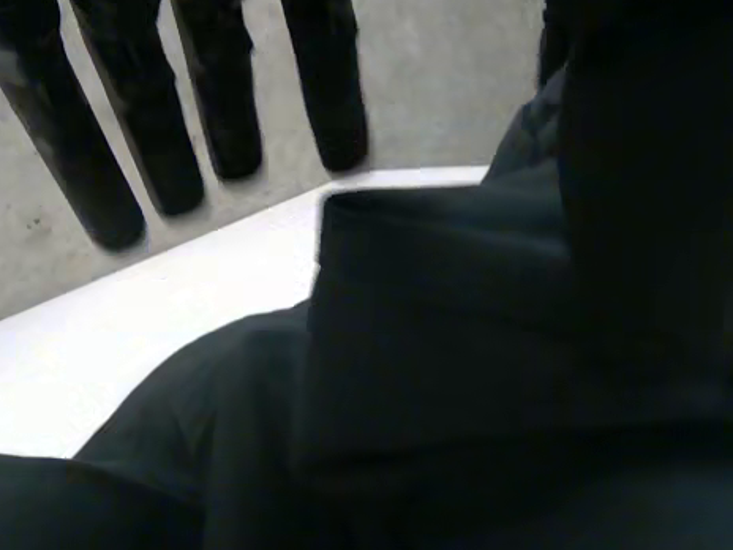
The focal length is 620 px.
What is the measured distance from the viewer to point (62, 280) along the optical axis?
61.2 cm

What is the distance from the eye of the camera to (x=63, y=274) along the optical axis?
0.615m

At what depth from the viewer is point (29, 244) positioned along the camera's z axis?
0.587m

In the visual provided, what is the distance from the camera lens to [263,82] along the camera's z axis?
2.591 ft

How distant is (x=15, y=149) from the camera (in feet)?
1.871
